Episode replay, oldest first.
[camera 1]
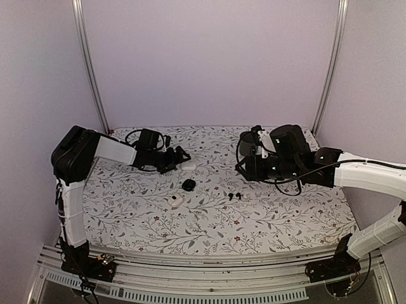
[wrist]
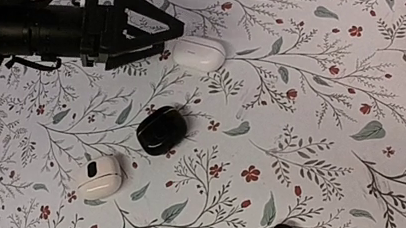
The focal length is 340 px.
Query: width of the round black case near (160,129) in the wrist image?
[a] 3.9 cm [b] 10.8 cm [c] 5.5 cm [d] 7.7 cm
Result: [c]
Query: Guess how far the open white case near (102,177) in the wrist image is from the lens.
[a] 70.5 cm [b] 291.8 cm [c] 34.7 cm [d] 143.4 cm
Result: [c]
